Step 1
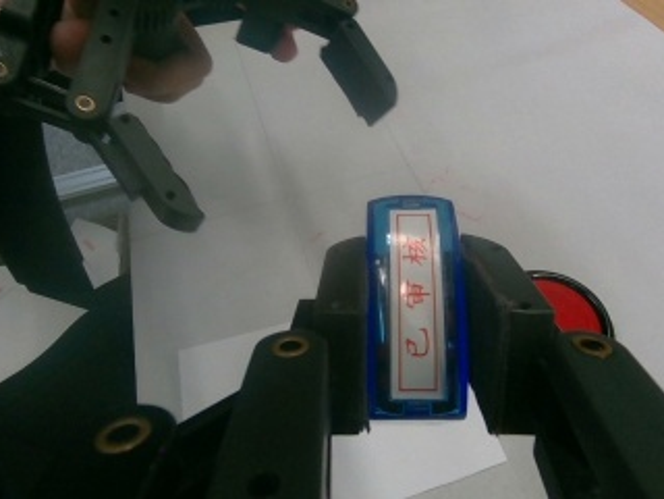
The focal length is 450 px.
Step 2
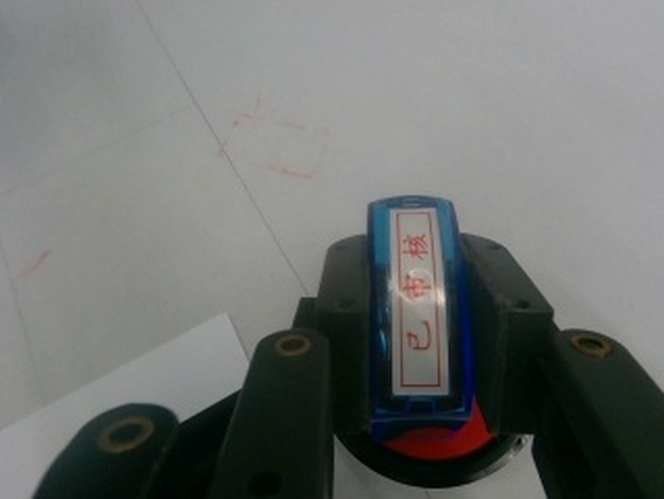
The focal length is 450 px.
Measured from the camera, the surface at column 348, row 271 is 0.09 meters away.
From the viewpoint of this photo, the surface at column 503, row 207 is 0.16 meters away.
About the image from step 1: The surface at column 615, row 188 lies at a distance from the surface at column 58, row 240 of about 0.50 meters.
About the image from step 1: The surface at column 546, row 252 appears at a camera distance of 0.28 meters.
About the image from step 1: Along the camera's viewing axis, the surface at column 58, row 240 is 0.47 meters out.
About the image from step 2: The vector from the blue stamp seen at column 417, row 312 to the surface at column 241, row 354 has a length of 0.09 meters.
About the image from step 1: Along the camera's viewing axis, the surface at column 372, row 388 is 0.08 meters out.
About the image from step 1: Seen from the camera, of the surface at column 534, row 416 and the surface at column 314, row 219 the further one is the surface at column 314, row 219.
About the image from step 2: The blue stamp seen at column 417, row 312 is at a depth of 0.08 meters.
